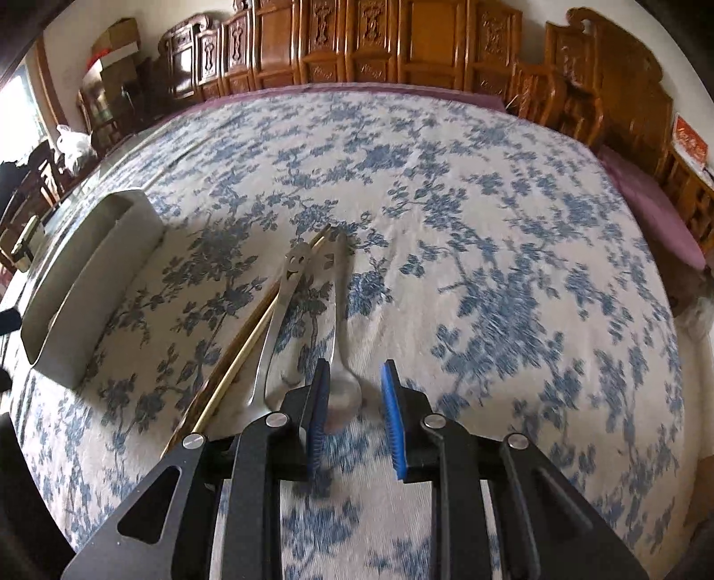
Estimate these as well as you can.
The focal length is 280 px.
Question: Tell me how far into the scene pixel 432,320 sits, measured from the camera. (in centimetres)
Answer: Relative to the camera, pixel 432,320 sits at a depth of 16.2 centimetres.

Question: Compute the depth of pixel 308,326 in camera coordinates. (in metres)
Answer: Relative to the camera, pixel 308,326 sits at a depth of 0.165 metres.

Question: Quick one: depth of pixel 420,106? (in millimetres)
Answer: From the viewpoint of this photo, pixel 420,106 is 371 millimetres away.

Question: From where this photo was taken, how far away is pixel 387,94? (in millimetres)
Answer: The range from the camera to pixel 387,94 is 417 millimetres.

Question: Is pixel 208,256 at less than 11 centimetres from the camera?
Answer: no

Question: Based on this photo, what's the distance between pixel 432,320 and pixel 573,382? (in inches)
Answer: Measured point to point, pixel 432,320 and pixel 573,382 are 4.2 inches apart.

